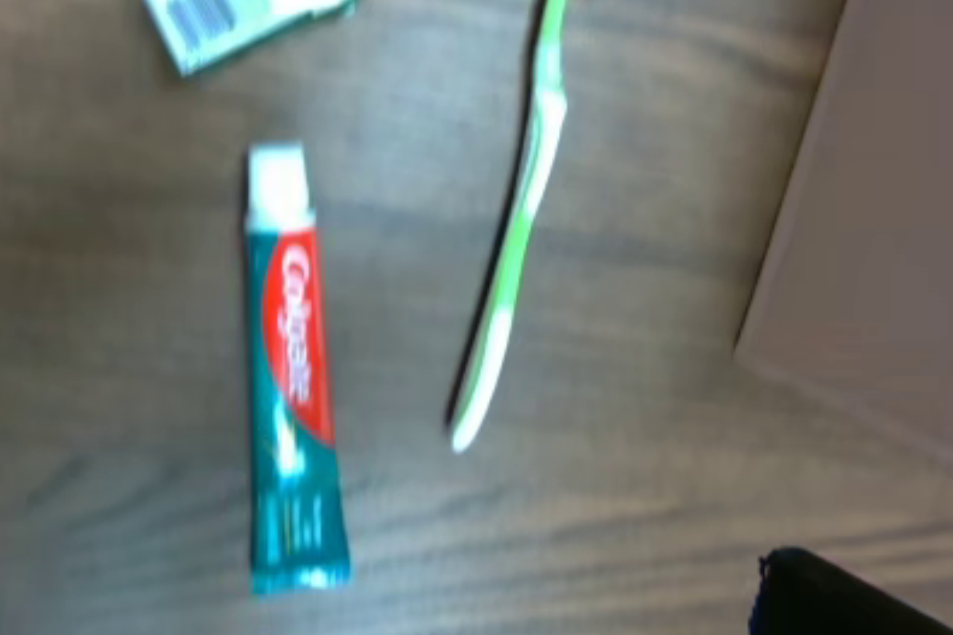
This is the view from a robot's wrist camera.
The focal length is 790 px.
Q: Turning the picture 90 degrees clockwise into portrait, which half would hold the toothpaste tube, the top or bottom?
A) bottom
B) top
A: B
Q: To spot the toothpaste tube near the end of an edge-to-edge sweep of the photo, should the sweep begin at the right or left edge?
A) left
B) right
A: B
